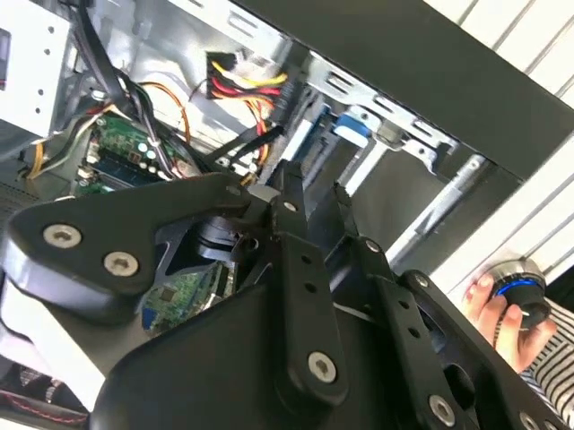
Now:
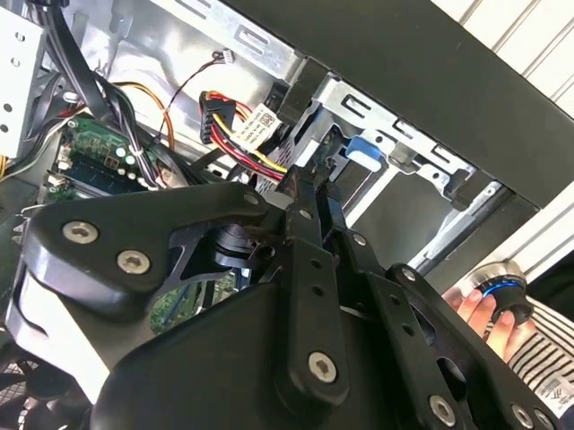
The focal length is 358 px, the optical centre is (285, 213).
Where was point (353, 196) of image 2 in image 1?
[345, 173]
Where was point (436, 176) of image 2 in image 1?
[422, 151]
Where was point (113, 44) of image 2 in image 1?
[135, 45]
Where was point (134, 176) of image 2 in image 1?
[155, 170]
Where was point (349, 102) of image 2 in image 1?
[332, 79]
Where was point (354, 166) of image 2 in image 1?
[344, 143]
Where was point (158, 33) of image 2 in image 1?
[174, 36]
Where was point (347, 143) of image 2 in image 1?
[336, 121]
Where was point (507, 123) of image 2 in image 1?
[481, 95]
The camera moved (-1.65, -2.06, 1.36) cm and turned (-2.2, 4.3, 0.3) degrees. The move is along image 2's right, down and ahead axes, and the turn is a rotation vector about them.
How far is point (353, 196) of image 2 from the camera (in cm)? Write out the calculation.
In image 1: (345, 173)
Lens distortion: small
With the camera's turn undone = (345, 173) rotated by (2.2, -4.3, -0.3) degrees = (318, 159)
Disparity in y = 159 - 196 = -37 px
Pixels from centre = 159 - 213 = -54 px
Depth = (focal length * move down - pixels from centre * move ahead) / disparity = (358 * (-2.06) - (-54) * 1.36) / (-37) = (-737.48 - (-73.44)) / (-37) = -664.04 / (-37) = 17.9 cm
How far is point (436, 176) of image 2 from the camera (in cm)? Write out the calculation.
In image 1: (422, 151)
Lens distortion: small
With the camera's turn undone = (422, 151) rotated by (2.2, -4.3, -0.3) degrees = (393, 138)
Disparity in x = 393 - 436 = -43 px
Pixels from centre = 393 - 285 = 108 px
Depth = (focal length * move right - pixels from centre * move ahead) / disparity = (358 * (-1.65) - 108 * 1.36) / (-43) = (-590.7 - 146.88) / (-43) = -737.58 / (-43) = 17.2 cm
